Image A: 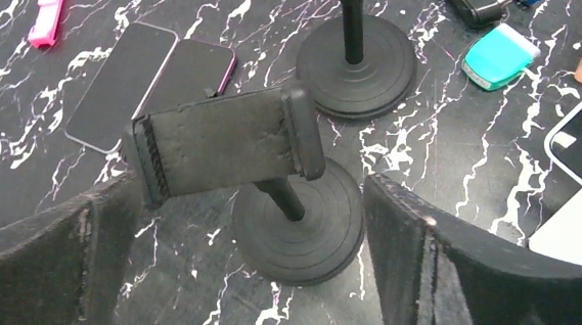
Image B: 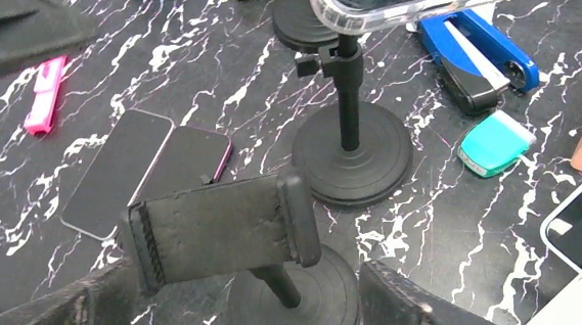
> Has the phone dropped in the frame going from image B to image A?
no
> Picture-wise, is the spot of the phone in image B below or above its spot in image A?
below
